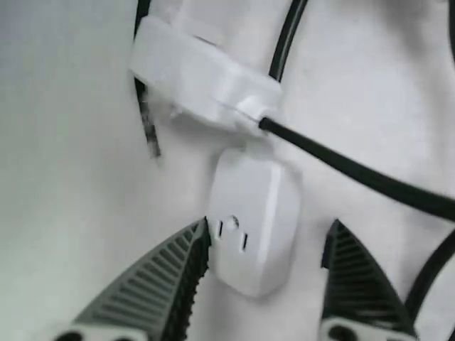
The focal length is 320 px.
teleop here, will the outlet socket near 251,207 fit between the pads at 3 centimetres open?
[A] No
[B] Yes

[A] No

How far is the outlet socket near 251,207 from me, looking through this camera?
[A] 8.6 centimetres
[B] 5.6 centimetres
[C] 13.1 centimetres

[C] 13.1 centimetres

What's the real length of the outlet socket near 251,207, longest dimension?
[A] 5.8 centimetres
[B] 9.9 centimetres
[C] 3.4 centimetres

[A] 5.8 centimetres

